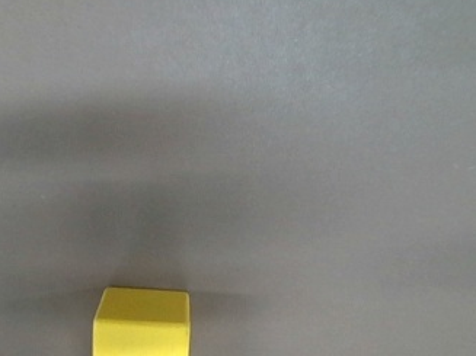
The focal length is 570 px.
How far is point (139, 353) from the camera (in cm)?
28.8
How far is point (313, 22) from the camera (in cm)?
28.6
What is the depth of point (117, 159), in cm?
30.9
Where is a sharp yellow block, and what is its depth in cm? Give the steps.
Pixel: (140, 323)
Opposite edges: (94, 346), (188, 350)
Size in pixels = √((188 − 94)² + (350 − 346)²) = 94 px
True size ≈ 4.8 cm
Distance = focal length × true size / size in pixels = 570 × 4.8 / 94 = 29.1 cm
